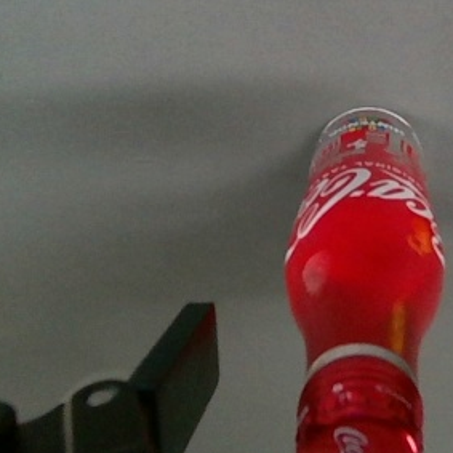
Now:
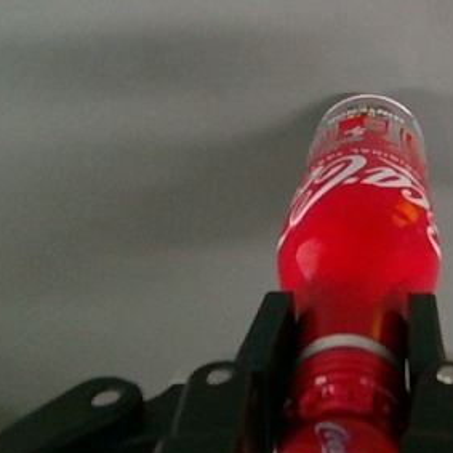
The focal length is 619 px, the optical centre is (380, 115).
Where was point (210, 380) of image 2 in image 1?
on the gripper
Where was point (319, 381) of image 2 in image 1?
moved
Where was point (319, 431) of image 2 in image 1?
moved
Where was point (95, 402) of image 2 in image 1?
on the gripper
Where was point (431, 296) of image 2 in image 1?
on the gripper
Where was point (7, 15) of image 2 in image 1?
[20, 102]
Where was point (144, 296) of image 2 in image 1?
hidden
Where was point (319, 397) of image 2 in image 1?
moved
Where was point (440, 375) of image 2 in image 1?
on the gripper
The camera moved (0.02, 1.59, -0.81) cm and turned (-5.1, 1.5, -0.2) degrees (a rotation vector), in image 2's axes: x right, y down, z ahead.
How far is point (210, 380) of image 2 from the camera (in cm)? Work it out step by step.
In image 1: it moves with the camera, so can't triangulate
Estimated depth: about 10.7 cm
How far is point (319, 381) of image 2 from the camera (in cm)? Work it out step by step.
In image 1: it moved, so can't triangulate
Estimated depth: about 12.5 cm
